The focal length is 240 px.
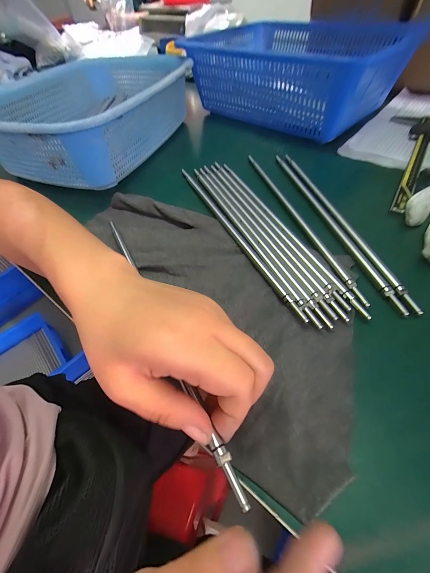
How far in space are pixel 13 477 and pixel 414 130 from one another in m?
0.64

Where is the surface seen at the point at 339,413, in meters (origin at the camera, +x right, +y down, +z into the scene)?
(0.079, 0.081, 0.155)

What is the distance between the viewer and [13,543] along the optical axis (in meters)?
0.19

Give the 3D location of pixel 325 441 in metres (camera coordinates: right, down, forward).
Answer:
(0.066, 0.093, 0.146)

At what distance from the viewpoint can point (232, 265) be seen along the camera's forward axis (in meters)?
0.24

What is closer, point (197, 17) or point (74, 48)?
point (197, 17)

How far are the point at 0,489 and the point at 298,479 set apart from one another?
233 mm

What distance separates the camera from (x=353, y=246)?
23.6 cm

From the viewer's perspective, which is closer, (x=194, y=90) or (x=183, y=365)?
(x=183, y=365)

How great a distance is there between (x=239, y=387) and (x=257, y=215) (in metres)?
0.21

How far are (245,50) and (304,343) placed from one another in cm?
40.9

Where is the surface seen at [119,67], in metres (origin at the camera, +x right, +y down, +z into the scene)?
(-0.180, -0.415, 0.461)

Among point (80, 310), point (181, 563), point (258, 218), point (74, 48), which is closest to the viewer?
point (181, 563)

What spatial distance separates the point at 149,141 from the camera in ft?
1.24

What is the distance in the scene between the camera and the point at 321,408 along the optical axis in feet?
0.52

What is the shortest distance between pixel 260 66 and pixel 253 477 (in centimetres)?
47.5

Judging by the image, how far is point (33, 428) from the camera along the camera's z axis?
9.80 inches

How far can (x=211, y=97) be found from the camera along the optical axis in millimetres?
452

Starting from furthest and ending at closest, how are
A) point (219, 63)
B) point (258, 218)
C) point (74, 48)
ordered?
point (74, 48) → point (219, 63) → point (258, 218)

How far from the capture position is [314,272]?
0.22 m

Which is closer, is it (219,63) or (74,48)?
(219,63)

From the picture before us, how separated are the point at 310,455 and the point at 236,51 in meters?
0.47

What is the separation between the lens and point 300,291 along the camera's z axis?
0.20 meters
